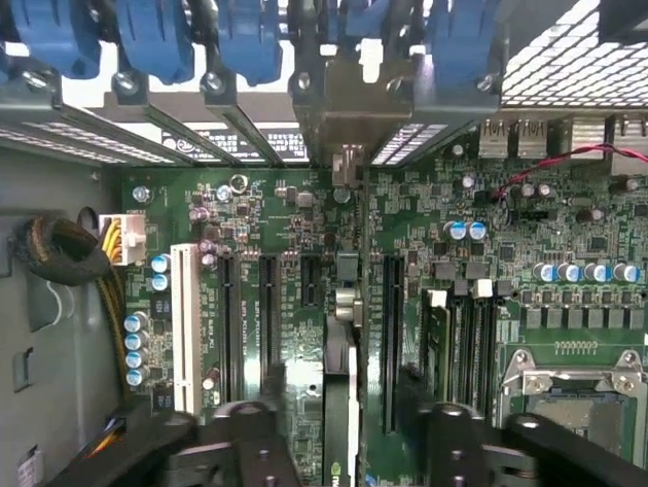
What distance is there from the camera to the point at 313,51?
90 mm

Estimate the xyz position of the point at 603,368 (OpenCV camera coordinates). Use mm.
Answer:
(144, 64, 205)

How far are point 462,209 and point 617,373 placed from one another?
0.378ft

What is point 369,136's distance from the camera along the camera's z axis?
12.5 cm

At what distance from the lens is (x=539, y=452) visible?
8.5cm

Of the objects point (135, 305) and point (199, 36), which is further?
point (135, 305)

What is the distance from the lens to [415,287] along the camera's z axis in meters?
0.204

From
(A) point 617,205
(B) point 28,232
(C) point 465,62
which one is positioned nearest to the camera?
(C) point 465,62

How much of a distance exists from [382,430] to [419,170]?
134 millimetres

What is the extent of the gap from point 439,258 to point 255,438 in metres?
0.140

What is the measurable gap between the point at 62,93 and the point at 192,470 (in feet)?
0.294

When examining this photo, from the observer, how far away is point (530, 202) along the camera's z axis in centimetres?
19.9

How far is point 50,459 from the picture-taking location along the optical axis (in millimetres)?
161

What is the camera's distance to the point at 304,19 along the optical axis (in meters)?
0.084

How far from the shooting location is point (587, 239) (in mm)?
202

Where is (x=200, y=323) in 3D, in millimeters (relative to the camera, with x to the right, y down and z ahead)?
(-63, 41, 204)

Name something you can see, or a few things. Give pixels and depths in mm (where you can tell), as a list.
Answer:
- thin dark green-black gpu card (343, 410)
- blue plastic latches (244, 32): 78 mm

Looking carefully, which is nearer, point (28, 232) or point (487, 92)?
point (487, 92)
